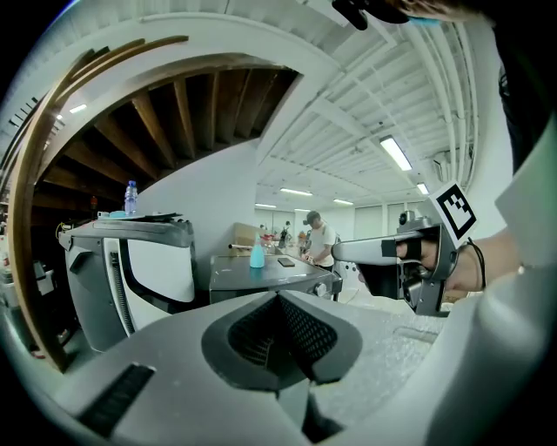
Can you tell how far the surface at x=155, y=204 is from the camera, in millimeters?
1320 mm
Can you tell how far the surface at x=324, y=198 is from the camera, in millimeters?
4996 mm
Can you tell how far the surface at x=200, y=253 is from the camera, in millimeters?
1626 mm
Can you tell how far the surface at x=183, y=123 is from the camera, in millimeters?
825 mm
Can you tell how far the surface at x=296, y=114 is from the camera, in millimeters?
1261 mm
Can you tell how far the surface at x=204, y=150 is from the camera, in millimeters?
1549 mm
